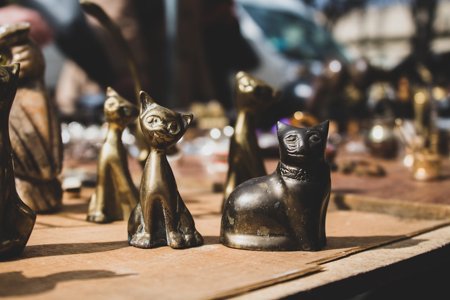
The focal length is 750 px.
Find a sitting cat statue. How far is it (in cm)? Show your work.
Pixel: (161, 184)
Edge pixels: (145, 92), (163, 244)
Apparent span = sqrt((163 - 145)^2 + (244 - 92)^2) = 153 px
Real span: about 10.0 cm
Depth = focal length * real span / apparent span = 750 * 10.0 / 153 = 49.0 cm
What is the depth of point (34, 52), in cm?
59.5
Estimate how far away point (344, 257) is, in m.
0.469
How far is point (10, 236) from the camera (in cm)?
45.4
